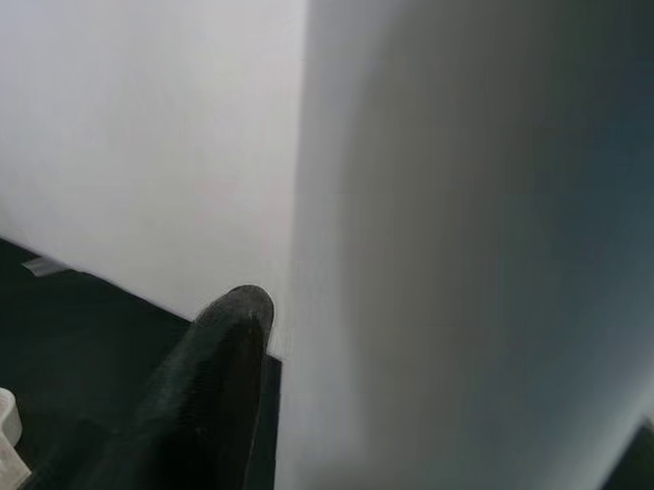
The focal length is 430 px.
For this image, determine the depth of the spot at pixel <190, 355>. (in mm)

It's 70 millimetres away.

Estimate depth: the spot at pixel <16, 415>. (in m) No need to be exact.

0.42 metres, roughly.

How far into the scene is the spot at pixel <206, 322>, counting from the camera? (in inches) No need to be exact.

It's about 3 inches away.

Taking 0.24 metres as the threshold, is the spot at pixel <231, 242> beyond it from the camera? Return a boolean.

True

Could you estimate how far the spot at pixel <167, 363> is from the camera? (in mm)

That's 70 millimetres.

